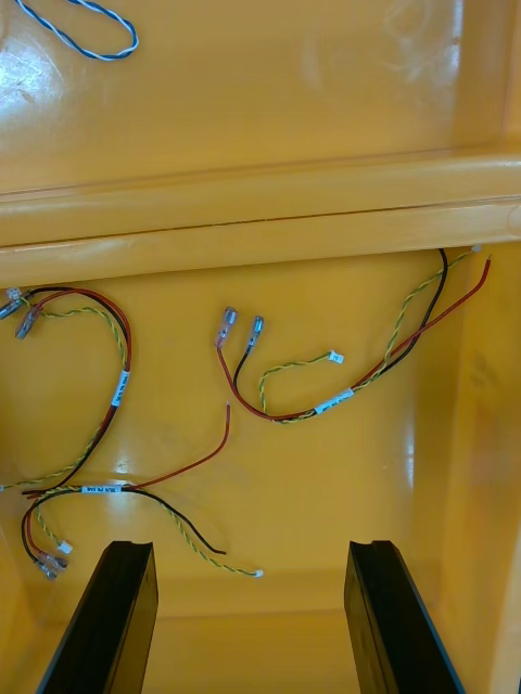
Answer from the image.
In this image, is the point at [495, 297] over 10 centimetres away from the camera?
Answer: yes
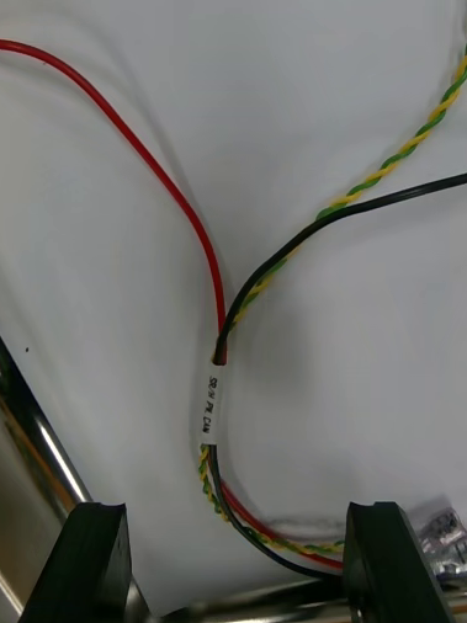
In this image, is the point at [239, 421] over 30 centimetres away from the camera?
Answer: no
